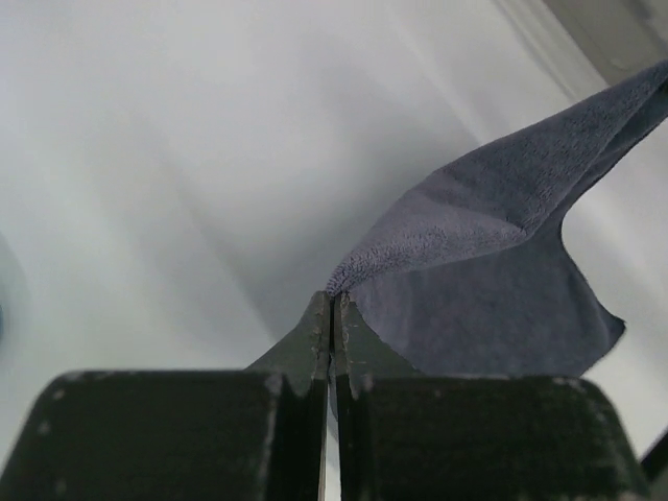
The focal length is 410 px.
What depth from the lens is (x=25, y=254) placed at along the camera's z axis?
322 mm

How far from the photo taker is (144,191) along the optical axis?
1.143 feet

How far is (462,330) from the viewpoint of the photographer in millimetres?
353

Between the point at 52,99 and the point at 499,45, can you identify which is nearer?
the point at 52,99

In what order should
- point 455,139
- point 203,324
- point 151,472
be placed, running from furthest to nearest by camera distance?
point 455,139 > point 203,324 > point 151,472

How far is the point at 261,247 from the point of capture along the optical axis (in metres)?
0.357

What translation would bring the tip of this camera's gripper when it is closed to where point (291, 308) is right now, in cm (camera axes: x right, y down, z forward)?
(-3.4, 3.3, 19.8)

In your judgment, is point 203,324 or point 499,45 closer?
point 203,324

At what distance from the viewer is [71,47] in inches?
14.22

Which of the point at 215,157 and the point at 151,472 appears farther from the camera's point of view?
the point at 215,157

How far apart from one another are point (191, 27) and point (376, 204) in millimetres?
244

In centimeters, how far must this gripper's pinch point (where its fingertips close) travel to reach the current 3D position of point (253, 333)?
21.2

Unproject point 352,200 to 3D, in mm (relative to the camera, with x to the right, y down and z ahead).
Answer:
(17, -45, 380)

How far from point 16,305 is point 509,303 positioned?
1.365 feet

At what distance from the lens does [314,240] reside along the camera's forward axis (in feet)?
1.198

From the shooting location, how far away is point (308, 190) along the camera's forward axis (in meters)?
0.375

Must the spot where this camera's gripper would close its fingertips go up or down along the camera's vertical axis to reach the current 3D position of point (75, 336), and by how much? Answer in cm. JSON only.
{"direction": "down", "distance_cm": 5.3}

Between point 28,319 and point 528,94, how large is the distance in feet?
1.715

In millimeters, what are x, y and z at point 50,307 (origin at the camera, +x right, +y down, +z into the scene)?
(-225, 47, 318)

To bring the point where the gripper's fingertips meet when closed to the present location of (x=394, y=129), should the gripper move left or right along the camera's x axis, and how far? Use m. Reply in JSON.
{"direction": "right", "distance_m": 0.062}

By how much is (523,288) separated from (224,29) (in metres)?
0.379

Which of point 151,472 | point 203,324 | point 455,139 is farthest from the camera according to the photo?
point 455,139

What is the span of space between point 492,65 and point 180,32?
1.066 ft

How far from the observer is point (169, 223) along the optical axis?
348 millimetres

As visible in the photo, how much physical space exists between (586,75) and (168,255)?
1.607 ft

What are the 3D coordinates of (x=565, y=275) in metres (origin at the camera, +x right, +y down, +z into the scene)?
(0.230, 0.027, 0.396)

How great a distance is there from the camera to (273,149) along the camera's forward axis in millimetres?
377
